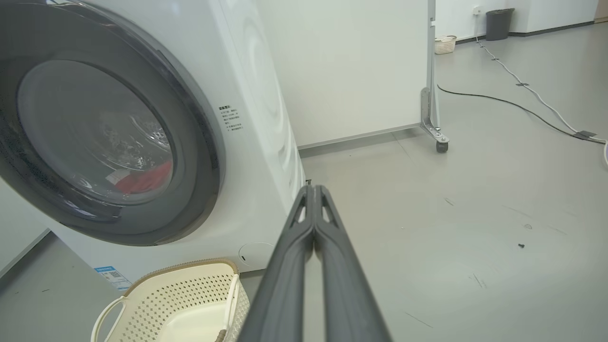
the surface at x=212, y=94 camera depth	37.2 cm
point-to-point distance the surface at x=475, y=120–the surface at x=212, y=94	120.0 cm
farther-by the surface at x=475, y=120 vs the surface at x=247, y=258	48.5 cm
more remote of the surface at x=433, y=218 and the surface at x=388, y=78	The surface at x=388, y=78
